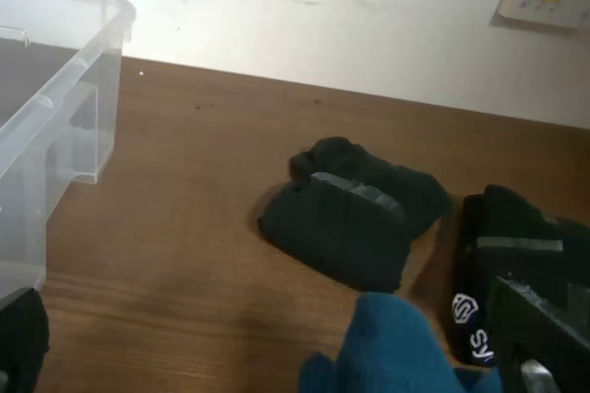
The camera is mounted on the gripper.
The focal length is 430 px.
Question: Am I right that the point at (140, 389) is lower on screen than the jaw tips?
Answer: Yes.

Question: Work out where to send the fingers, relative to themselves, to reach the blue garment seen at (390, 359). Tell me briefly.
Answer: It needs 0.05 metres to the right, 0.06 metres down and 0.04 metres forward.

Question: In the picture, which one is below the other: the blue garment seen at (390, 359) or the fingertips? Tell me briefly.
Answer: The blue garment seen at (390, 359) appears below the fingertips in the picture.

